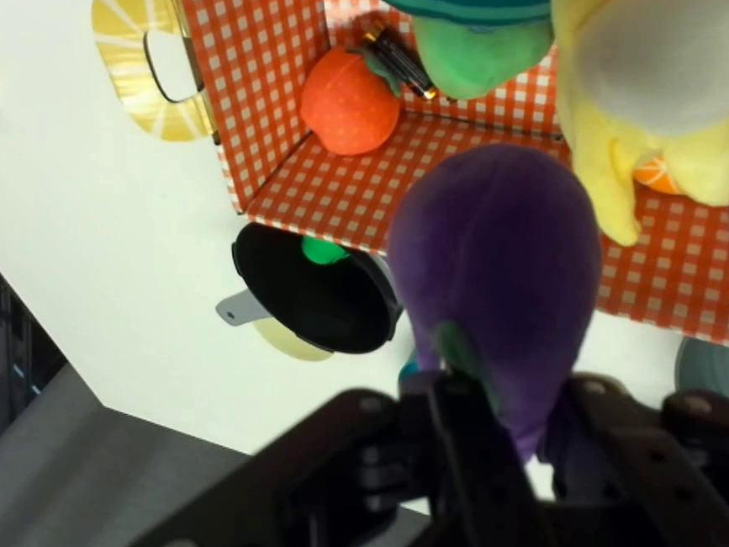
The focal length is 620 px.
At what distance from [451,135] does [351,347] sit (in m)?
0.15

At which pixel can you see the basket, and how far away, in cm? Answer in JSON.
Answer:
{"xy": [671, 294], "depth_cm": 26.6}

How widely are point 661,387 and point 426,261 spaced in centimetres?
35.6

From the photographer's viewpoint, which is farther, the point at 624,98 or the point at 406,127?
the point at 406,127

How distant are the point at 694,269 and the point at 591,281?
0.15 metres

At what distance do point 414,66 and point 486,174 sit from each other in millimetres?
200

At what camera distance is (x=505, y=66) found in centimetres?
26.2

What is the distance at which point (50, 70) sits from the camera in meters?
0.50

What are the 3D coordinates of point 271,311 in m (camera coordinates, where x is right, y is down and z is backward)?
(-0.065, 0.027, -0.428)

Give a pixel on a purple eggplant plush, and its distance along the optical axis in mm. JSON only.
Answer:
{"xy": [495, 231], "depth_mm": 140}

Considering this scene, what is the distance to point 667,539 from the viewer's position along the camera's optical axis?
0.08 m

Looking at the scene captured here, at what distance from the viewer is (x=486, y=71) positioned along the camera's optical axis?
26.3 cm

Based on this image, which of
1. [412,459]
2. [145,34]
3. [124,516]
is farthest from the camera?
[124,516]

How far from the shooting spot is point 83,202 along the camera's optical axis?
2.014 feet

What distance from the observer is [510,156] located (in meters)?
0.15

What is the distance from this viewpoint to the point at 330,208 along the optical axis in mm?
337

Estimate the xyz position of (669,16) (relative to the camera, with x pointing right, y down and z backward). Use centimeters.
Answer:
(8.5, -7.1, -17.1)

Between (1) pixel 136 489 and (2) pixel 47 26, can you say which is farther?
(1) pixel 136 489

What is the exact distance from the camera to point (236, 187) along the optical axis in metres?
0.34

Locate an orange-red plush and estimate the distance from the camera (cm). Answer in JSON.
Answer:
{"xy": [348, 103], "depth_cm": 32.4}
